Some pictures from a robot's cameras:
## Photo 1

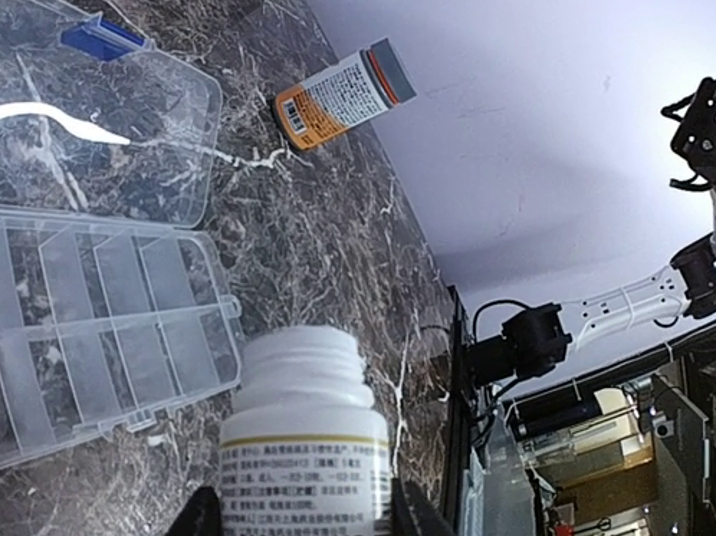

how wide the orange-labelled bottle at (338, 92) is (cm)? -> 5.0
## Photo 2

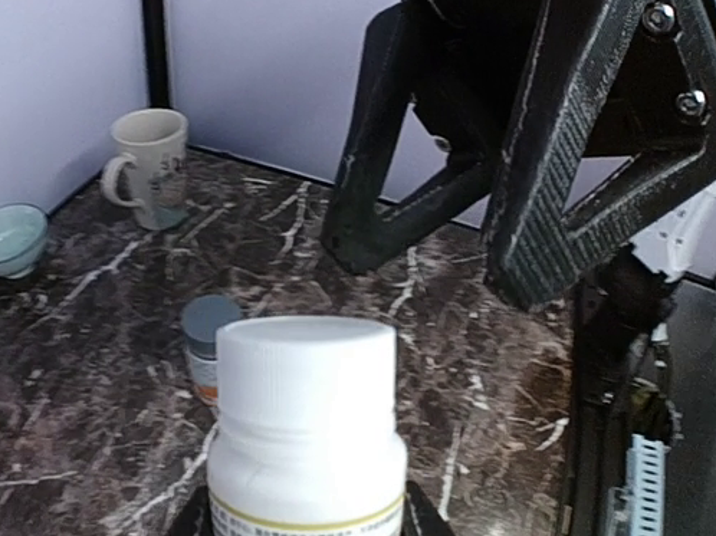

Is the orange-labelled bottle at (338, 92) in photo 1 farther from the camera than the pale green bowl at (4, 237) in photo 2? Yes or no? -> no
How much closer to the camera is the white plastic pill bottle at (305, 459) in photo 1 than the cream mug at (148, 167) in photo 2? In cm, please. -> 48.6
